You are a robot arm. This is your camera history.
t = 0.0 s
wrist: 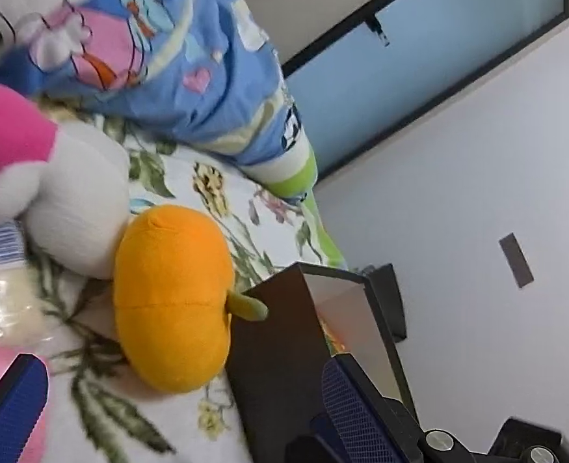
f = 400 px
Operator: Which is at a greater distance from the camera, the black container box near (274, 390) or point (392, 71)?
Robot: Point (392, 71).
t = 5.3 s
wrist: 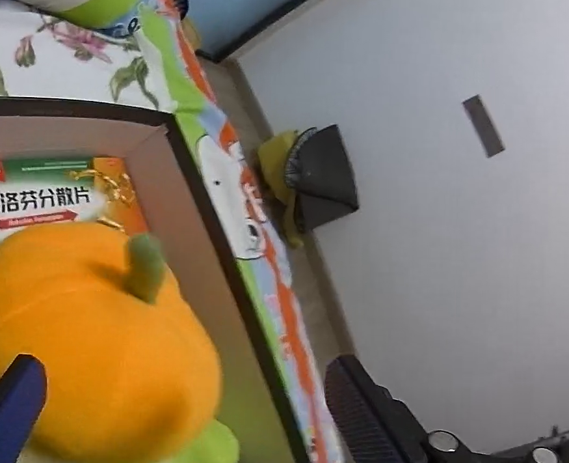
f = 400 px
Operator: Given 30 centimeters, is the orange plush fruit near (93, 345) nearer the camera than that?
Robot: Yes.
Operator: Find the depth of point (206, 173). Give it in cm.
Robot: Around 48.3 centimeters.
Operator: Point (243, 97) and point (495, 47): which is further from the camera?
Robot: Point (243, 97).
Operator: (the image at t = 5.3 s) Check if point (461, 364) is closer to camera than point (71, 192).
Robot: No.
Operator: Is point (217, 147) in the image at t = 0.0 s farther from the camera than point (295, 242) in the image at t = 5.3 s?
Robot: No.
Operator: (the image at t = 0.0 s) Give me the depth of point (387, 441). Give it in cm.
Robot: Around 8.0 centimeters.
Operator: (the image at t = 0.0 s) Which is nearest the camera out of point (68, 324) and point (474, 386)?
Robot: Point (68, 324).
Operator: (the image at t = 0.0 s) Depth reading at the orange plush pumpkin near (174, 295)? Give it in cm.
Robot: Around 23.5 centimeters.
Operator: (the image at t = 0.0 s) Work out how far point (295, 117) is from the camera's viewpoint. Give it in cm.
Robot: Around 63.1 centimeters.
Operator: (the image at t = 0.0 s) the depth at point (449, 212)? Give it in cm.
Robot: Around 195.1 centimeters.
